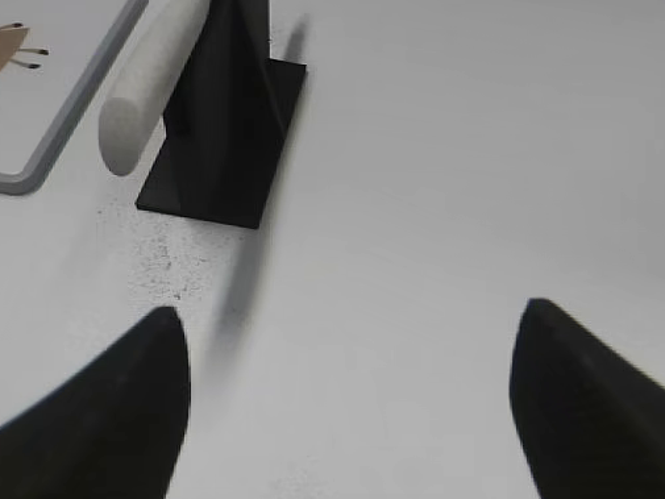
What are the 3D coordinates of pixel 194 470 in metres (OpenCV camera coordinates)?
(-0.068, 0.109, 0.331)

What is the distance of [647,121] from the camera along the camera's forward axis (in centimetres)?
49.1

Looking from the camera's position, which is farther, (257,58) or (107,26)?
(107,26)

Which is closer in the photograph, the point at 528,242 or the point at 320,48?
the point at 528,242

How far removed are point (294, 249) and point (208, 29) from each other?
0.142 meters

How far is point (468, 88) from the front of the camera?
497 millimetres

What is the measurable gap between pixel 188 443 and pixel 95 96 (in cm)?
26.3

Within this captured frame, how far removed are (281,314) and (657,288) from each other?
0.785 ft

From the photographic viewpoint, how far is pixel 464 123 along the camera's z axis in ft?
1.566

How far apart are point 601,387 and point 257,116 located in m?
0.378

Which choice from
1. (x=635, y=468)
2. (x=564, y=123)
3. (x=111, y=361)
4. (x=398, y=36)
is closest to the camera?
(x=635, y=468)

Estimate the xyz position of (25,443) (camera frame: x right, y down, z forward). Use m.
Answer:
(-0.035, 0.022, 0.078)

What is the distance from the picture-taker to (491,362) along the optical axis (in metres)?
0.373

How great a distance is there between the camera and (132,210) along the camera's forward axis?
415mm

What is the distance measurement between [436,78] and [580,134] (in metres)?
0.118

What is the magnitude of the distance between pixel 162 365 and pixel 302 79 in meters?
0.410

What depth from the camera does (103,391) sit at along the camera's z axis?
9.0 cm

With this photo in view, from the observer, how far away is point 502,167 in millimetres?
455

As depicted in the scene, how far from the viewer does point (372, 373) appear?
1.197 feet

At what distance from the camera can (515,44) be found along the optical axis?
0.532 metres

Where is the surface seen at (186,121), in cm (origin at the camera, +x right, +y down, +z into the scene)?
(-7.6, -6.7, 33.9)

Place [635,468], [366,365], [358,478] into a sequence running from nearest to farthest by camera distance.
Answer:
[635,468] → [358,478] → [366,365]

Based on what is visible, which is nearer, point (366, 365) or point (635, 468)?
point (635, 468)
